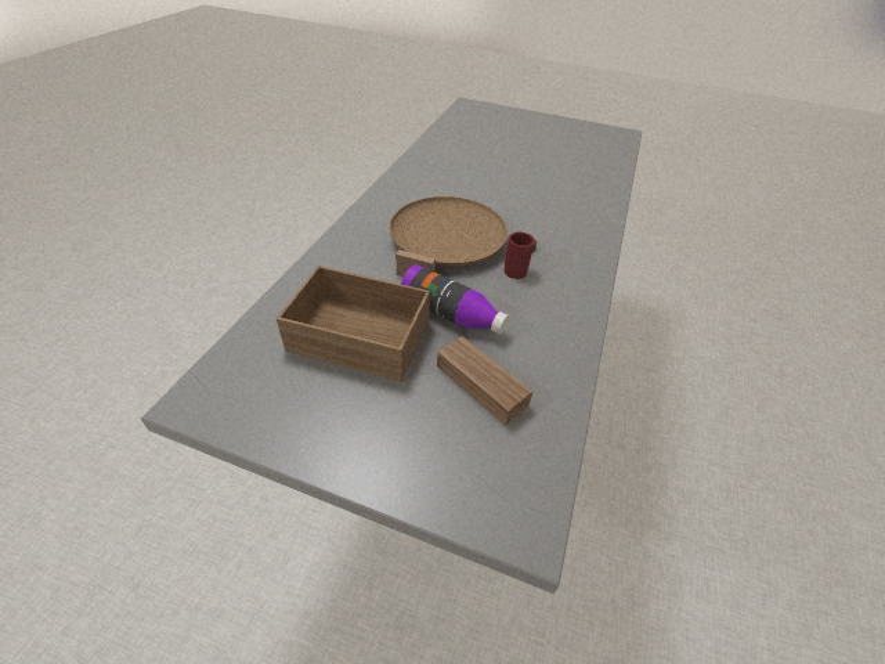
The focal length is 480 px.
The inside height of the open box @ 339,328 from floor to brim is 5.9 cm.
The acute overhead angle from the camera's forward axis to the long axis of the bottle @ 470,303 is 60°.
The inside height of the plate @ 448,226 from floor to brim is 2.1 cm.
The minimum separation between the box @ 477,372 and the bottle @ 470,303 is 3.0 cm.
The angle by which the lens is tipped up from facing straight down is 44°.
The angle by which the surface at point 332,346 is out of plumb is 0°.
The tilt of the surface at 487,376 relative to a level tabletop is 0°.
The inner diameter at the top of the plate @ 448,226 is 20.8 cm.
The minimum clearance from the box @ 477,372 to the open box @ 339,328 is 3.7 cm.
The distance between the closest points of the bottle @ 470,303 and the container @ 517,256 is 10.5 cm.
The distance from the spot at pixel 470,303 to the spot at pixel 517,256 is 14.8 cm.
